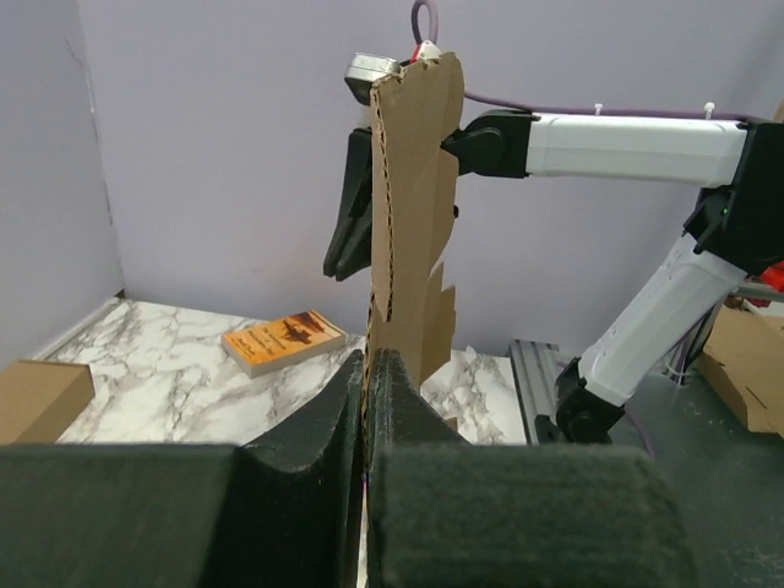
closest between the cardboard at (44, 395) and the orange booklet at (265, 348): the cardboard
Euclidean the orange booklet at (265, 348)–the cardboard at (44, 395): 28.9 cm
the orange booklet at (265, 348) length: 17.9 cm
